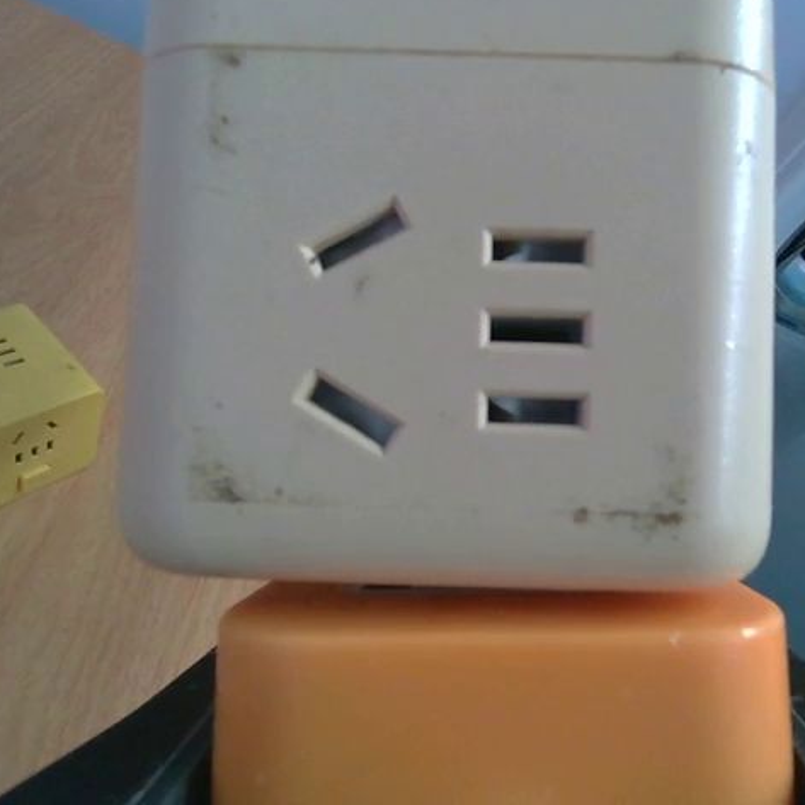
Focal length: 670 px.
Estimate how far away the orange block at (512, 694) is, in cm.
6.6
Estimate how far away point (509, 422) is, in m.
0.063
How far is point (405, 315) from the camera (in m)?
0.061
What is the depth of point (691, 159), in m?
0.062
